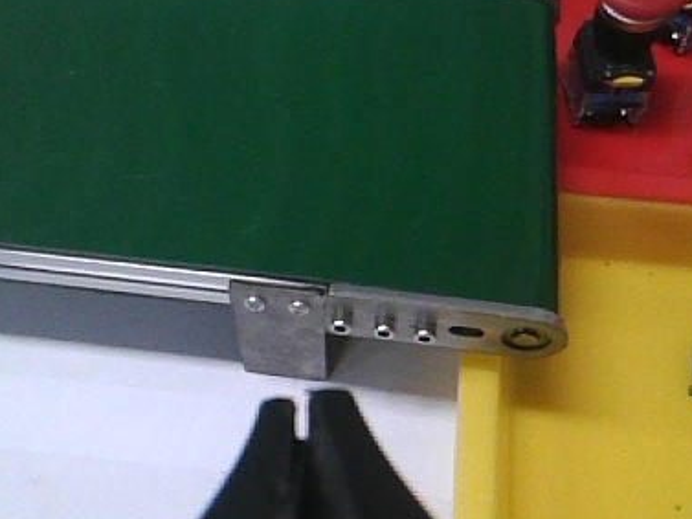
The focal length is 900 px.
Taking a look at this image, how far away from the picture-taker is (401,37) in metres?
0.367

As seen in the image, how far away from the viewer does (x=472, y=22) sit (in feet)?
1.220

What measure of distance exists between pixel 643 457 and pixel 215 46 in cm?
22.9

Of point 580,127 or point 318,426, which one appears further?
point 580,127

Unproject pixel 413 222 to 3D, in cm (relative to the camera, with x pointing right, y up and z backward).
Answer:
(2.4, 1.3, -32.0)

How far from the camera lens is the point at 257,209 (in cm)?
32.2

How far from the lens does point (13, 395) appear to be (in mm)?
357

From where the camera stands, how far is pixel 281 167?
0.332 meters

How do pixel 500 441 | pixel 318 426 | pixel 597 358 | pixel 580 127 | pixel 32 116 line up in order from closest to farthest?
1. pixel 318 426
2. pixel 500 441
3. pixel 32 116
4. pixel 597 358
5. pixel 580 127

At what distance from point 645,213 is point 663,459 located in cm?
9.7

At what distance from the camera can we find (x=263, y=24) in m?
0.369

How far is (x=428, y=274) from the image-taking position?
1.013 ft

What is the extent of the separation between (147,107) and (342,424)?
10.46 inches

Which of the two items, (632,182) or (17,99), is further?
(632,182)

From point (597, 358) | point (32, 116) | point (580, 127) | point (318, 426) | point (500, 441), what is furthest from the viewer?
point (580, 127)

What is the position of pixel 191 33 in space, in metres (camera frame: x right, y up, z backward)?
(-0.063, 0.093, -0.366)

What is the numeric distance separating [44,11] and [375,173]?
16.0 cm

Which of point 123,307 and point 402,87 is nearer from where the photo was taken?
point 402,87

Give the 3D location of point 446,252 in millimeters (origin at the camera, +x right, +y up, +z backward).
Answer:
(35, 3, -314)

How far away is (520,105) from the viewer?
0.349 m

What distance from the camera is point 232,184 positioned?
0.327 metres

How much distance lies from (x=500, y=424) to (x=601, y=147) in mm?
163

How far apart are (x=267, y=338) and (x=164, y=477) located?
0.215 feet
